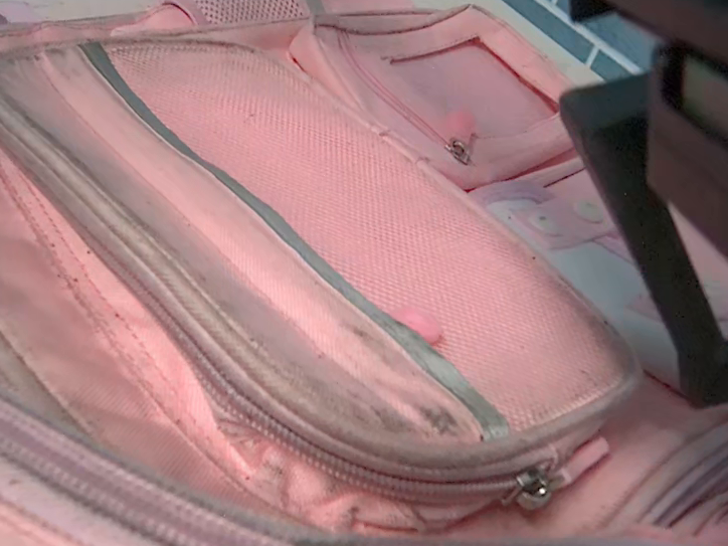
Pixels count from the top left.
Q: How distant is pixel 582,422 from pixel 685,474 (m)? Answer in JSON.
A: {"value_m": 0.023}
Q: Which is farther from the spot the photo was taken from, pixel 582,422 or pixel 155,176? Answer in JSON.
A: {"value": "pixel 155,176"}
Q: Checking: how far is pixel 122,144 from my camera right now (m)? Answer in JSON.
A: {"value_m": 0.199}
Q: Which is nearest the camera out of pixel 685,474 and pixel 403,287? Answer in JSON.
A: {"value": "pixel 685,474"}
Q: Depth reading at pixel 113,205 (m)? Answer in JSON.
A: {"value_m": 0.176}
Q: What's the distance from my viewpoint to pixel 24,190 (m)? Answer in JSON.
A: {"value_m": 0.179}
